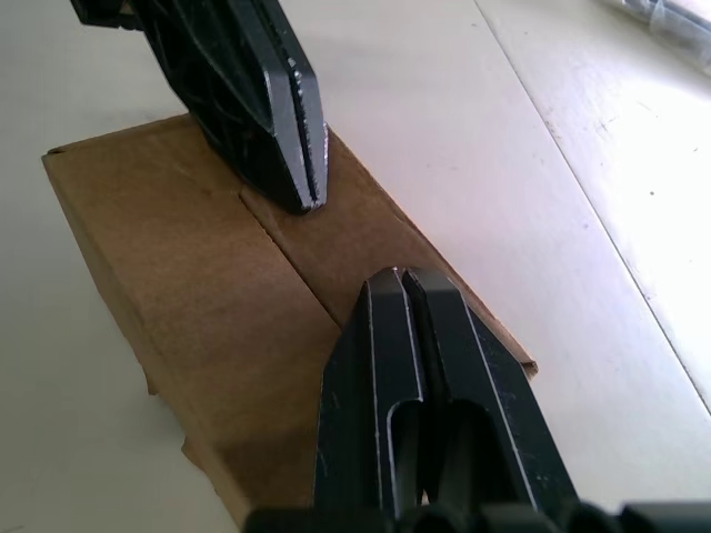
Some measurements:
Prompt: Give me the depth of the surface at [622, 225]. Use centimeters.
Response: That's 22 centimeters.

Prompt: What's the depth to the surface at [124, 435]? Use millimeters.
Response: 115 millimeters.

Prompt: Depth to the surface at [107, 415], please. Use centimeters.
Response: 12 centimeters, roughly.

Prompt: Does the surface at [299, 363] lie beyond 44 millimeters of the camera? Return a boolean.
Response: true

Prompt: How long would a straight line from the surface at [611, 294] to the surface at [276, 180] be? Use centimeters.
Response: 16 centimeters

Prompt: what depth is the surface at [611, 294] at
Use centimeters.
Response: About 19 centimeters.

